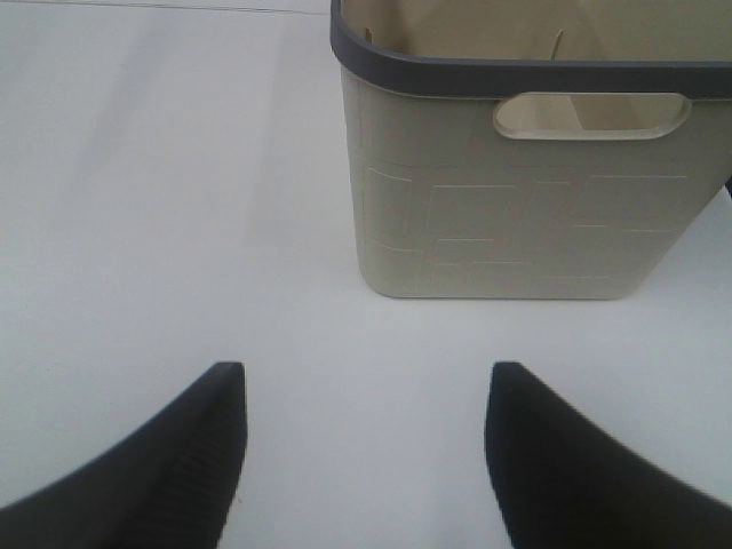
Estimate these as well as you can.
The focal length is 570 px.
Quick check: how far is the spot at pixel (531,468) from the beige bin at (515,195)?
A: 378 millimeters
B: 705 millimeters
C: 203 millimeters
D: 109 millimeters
C
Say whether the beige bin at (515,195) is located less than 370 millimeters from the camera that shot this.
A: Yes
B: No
A
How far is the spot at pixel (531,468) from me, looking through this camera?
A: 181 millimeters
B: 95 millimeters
B
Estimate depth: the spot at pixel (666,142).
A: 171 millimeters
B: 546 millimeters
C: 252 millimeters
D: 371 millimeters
C
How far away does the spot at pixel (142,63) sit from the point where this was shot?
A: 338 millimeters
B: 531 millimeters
B
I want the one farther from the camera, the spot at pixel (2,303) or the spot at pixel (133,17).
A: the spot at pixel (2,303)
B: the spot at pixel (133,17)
B
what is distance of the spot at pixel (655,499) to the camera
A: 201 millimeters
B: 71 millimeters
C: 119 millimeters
B
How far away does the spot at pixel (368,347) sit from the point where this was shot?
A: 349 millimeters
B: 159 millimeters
A
